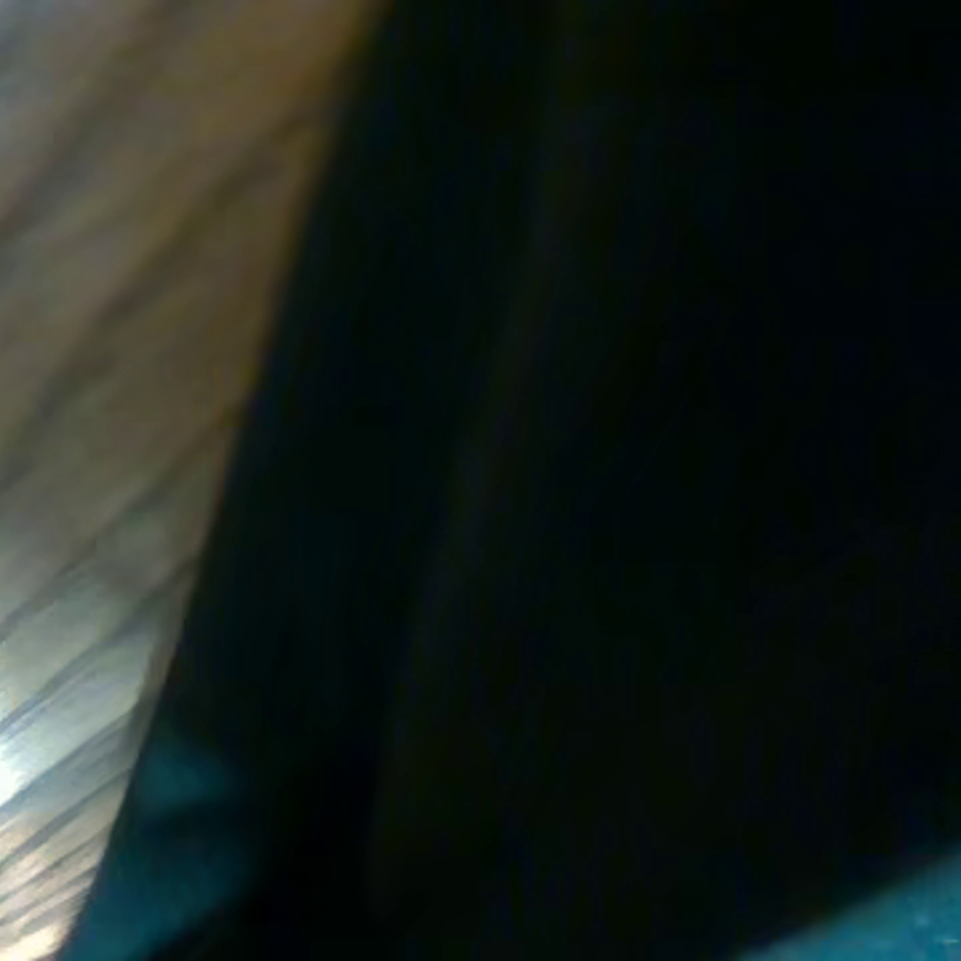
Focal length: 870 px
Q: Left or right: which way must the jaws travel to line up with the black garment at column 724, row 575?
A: I'm going with right.
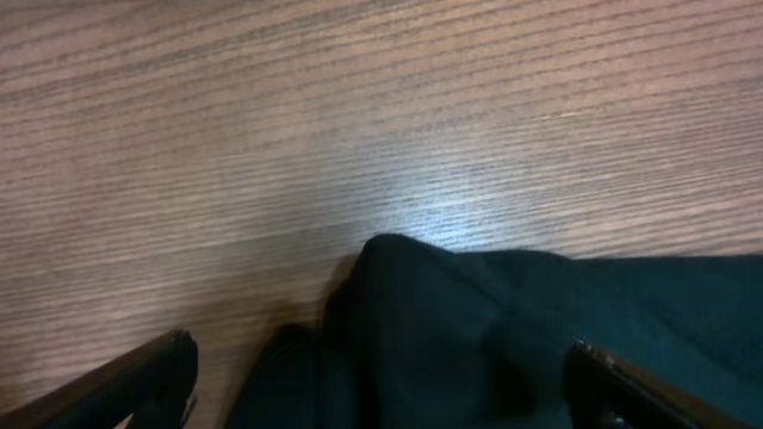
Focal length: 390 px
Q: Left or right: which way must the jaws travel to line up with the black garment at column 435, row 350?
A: I'm going with right.
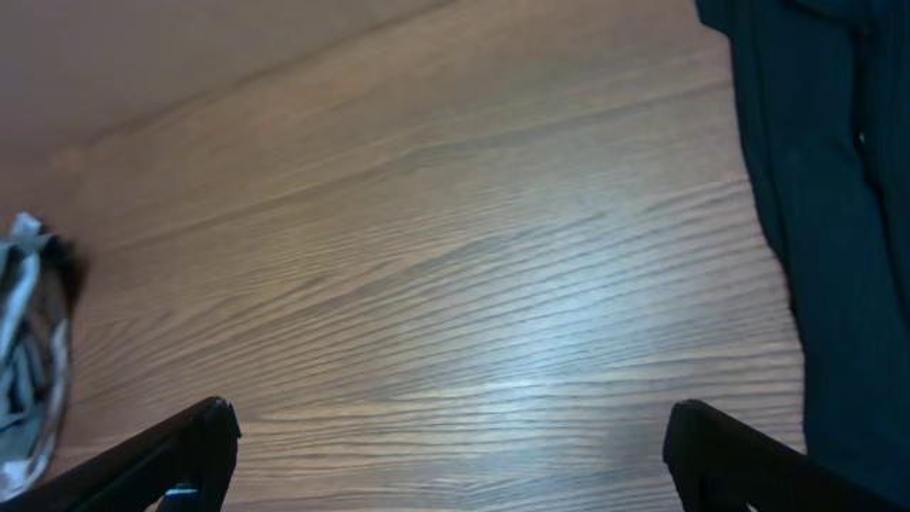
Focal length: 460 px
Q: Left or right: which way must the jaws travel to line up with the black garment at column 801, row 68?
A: I'm going with right.
